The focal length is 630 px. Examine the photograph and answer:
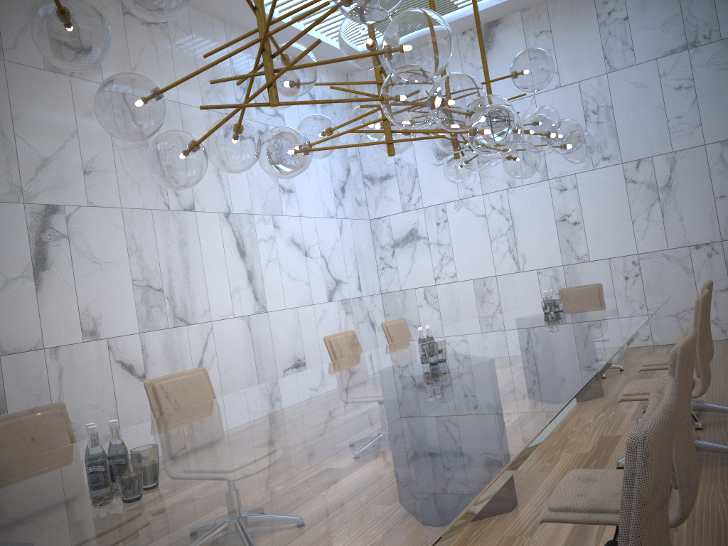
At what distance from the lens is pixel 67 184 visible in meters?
5.75

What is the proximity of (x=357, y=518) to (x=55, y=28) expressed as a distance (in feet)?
6.64

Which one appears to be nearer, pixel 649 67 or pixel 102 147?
pixel 102 147

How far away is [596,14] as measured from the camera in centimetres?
864

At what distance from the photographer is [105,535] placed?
4.75 ft

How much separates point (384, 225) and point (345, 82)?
6818 mm

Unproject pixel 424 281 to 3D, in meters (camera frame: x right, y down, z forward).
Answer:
(0.98, 0.14, 10.12)

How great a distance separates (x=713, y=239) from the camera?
26.5 ft

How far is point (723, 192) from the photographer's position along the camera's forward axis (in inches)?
314

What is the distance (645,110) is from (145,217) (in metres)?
6.49

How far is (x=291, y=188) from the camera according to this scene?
876 cm

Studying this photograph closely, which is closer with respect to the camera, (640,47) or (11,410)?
(11,410)

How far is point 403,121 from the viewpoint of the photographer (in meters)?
2.85

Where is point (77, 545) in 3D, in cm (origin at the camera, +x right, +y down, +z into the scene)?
(-64, 61, 141)

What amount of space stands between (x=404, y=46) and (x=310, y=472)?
5.24ft

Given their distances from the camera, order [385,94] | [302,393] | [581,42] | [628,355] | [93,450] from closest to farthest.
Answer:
1. [93,450]
2. [385,94]
3. [302,393]
4. [628,355]
5. [581,42]

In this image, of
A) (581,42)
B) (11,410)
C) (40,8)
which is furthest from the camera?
(581,42)

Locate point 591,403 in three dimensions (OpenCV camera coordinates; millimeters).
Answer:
(2047, 1176, 5681)

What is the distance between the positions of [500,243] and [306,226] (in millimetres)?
2923

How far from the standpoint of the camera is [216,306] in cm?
716

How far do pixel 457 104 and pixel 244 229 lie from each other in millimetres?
5192

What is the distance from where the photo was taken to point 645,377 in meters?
6.44

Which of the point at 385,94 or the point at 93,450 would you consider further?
the point at 385,94
